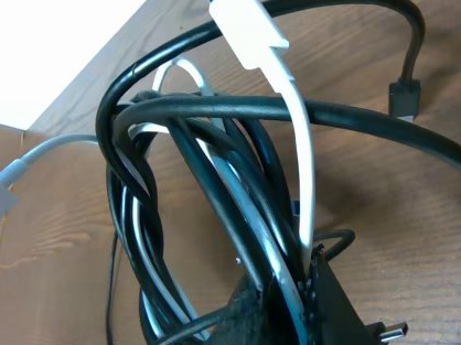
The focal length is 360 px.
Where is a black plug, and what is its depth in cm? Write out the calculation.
Location: (404, 90)
Edge pixels: (389, 100), (419, 100)
Size in pixels = 419 - 389 = 30 px
Physical size ≈ 1.6 cm
Distance = focal length × physical size / size in pixels = 360 × 1.6 / 30 = 19.2 cm
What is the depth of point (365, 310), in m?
0.198
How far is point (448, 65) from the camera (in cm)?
20.0
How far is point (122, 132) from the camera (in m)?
0.112
